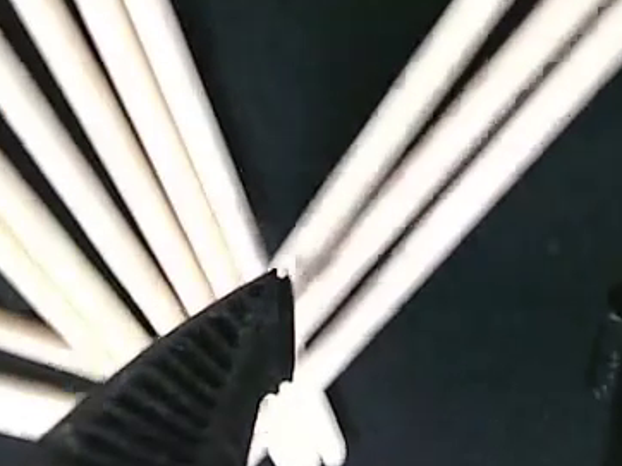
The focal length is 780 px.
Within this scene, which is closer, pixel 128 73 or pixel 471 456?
pixel 128 73

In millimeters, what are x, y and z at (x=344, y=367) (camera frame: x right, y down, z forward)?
(7, 27, 161)

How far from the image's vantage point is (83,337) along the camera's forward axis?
5.94 inches

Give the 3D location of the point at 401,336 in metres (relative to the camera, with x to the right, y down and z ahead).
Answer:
(0.018, 0.020, 0.155)

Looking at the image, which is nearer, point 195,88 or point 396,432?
point 195,88

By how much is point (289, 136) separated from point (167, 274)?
36 mm

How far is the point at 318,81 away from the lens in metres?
0.119

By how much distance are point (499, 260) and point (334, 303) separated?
0.031m

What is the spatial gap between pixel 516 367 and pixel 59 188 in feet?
0.309

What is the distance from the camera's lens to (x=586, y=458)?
176mm

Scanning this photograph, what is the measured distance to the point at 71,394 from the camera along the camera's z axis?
0.171m

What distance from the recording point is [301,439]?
0.551ft

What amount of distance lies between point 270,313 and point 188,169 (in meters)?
0.028

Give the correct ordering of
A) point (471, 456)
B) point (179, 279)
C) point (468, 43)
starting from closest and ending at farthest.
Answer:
point (468, 43) < point (179, 279) < point (471, 456)

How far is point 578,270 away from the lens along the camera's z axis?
0.141 meters

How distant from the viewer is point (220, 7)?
0.369 feet

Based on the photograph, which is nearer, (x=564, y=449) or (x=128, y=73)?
(x=128, y=73)

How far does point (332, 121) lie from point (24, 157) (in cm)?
5.2

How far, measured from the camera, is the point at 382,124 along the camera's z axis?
0.398 feet

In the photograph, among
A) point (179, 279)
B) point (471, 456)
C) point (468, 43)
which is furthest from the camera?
point (471, 456)

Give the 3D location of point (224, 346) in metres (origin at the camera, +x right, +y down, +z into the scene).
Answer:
(-0.012, 0.016, 0.112)

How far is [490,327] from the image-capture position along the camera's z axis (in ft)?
0.497
